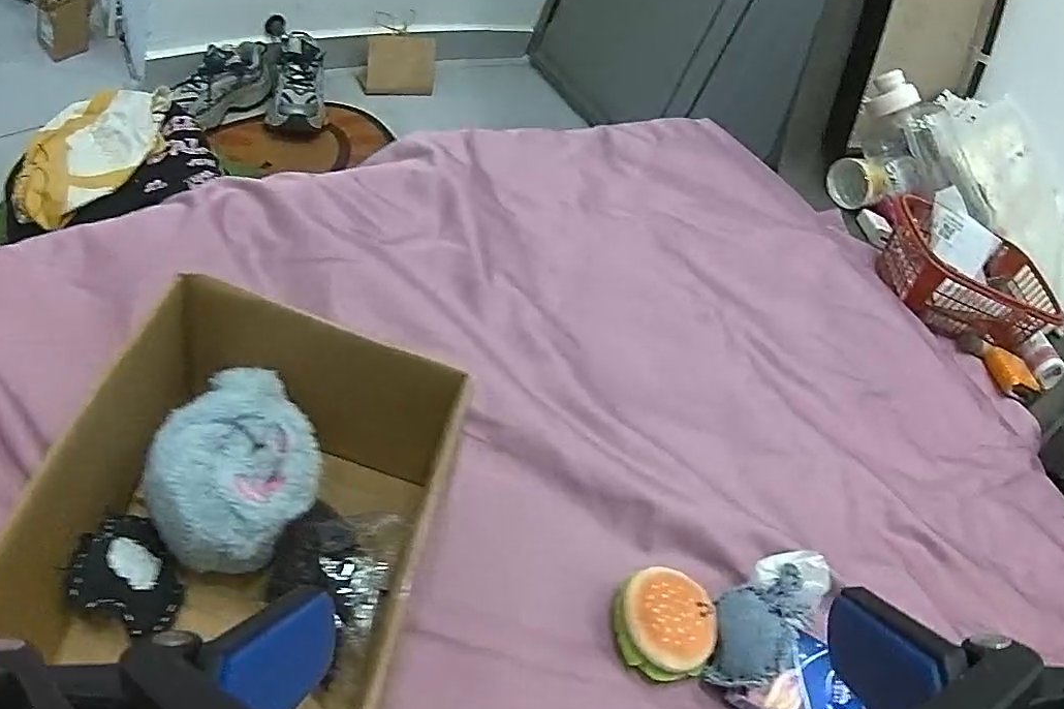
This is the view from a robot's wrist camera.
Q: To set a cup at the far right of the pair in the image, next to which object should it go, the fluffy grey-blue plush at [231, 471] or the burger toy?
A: the burger toy
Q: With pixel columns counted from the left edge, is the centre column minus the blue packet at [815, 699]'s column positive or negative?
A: negative
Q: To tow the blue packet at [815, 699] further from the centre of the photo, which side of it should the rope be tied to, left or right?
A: right
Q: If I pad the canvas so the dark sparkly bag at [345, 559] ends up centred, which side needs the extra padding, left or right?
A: left
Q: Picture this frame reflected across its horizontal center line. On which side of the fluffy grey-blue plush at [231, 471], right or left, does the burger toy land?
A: right
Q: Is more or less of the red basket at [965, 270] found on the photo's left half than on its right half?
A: less
